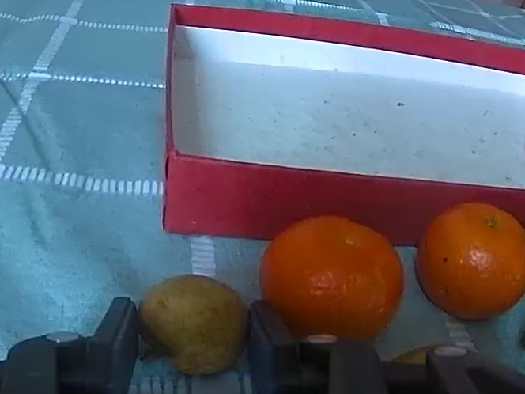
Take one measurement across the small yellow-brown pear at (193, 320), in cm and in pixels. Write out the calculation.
True size ≈ 2.7 cm
Endpoints: (193, 274), (193, 376)
Apparent size = 376 − 274 = 102 px
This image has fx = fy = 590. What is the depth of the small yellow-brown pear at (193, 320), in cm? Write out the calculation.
Distance from the camera = focal length × true size ÷ apparent size = 590 × 2.7 ÷ 102 = 15.6 cm
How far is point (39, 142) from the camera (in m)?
0.267
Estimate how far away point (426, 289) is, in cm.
19.3
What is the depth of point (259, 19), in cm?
36.5
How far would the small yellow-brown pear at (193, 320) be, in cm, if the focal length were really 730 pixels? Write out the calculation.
Distance from the camera = focal length × true size ÷ apparent size = 730 × 2.7 ÷ 102 = 19.3 cm
